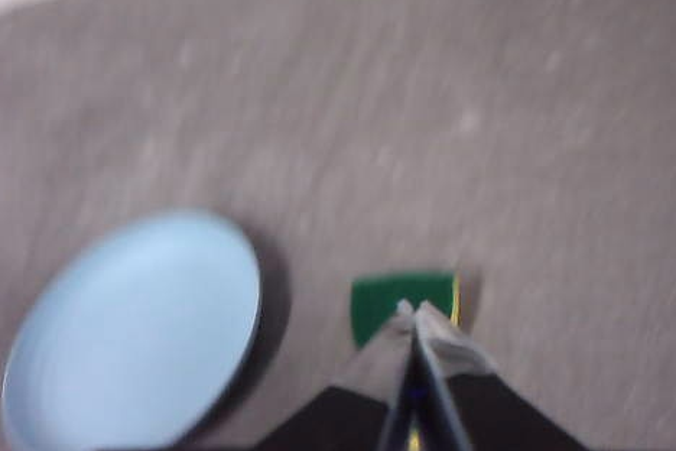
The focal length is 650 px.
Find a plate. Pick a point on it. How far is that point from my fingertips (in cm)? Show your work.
Where the fingertips would meet: pixel (415, 324), depth ≈ 13.4 cm
Plate: pixel (130, 346), depth ≈ 47.4 cm
Ahead = object depth - fingertip depth = 47.4 - 13.4 = 34.0 cm
Right of the fingertips ≈ -20.6 cm
Down from the fingertips ≈ 8.1 cm
Distance = sqrt(ahead^2 + right^2 + down^2) = sqrt(34.0^2 + (-20.6)^2 + 8.1^2) = 40.6 cm
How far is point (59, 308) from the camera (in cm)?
49.9
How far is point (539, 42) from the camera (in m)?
0.54
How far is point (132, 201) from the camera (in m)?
0.58
